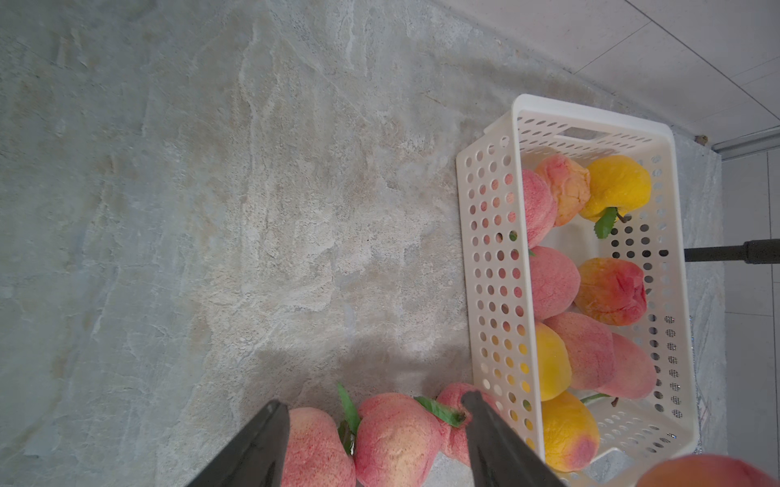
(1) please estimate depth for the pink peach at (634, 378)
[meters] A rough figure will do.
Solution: 0.30
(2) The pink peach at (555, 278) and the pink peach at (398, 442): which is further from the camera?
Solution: pink peach at (555, 278)
